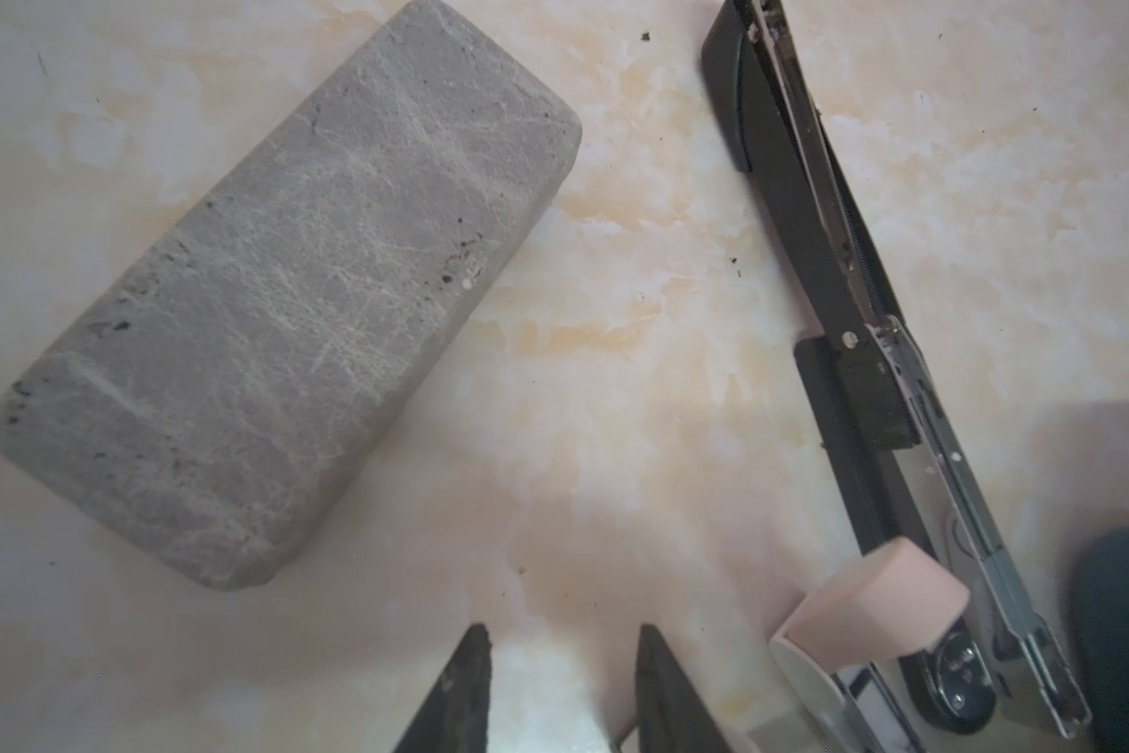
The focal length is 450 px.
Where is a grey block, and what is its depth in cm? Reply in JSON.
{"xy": [283, 295], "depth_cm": 11.2}
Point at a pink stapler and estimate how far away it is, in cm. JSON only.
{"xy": [883, 596], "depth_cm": 10.5}
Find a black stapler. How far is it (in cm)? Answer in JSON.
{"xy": [821, 276], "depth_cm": 17.4}
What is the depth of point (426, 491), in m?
0.145
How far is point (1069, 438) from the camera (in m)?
0.219
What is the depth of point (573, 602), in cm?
15.0
